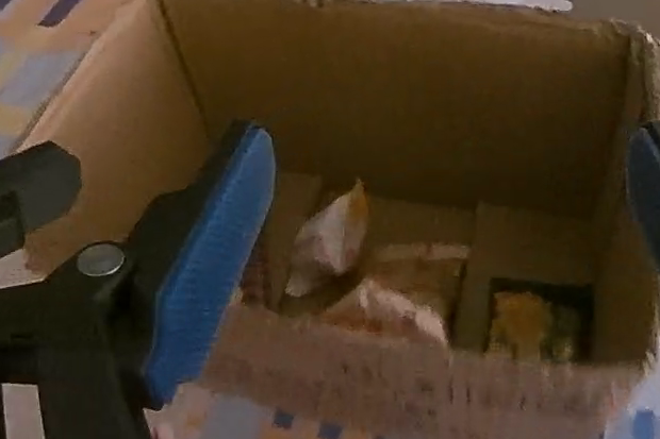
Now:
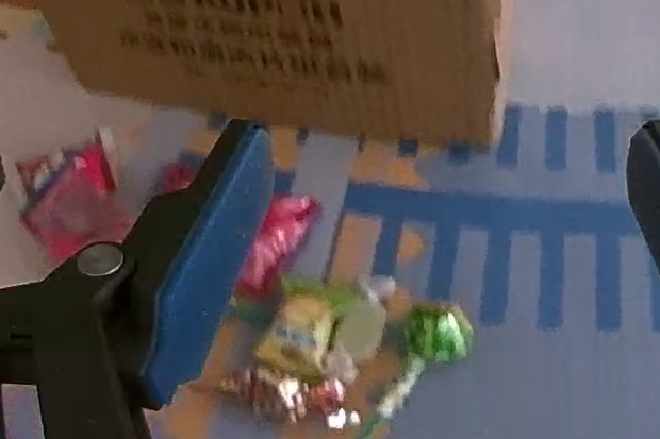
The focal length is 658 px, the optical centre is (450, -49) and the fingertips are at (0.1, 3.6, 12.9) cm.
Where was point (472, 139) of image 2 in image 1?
out of view
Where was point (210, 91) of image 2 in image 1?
[274, 385]
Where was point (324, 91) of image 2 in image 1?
[399, 397]
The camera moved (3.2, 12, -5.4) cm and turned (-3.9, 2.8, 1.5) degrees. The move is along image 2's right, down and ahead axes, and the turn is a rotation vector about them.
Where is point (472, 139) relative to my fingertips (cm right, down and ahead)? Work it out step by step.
Same point in image 1: out of view, so can't triangulate
Depth: about 29.1 cm
Right of the camera: about 1.0 cm
Down from the camera: about 8.6 cm
From the fingertips = (right, down, depth) - fingertips = (1.0, 8.6, 29.1) - (0.1, 3.6, 12.9) = (0.9, 5.0, 16.2) cm
If I closed now, would that point be between the fingertips? no
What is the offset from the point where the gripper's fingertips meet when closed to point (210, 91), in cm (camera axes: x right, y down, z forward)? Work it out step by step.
Same point in image 1: (274, 385)
Lens distortion: too large to triangulate
Depth: about 29.8 cm
Right of the camera: about -11.6 cm
Down from the camera: about 6.8 cm
From the fingertips = (right, down, depth) - fingertips = (-11.6, 6.8, 29.8) - (0.1, 3.6, 12.9) = (-11.7, 3.2, 16.9) cm
If I closed now, would that point be between the fingertips? no
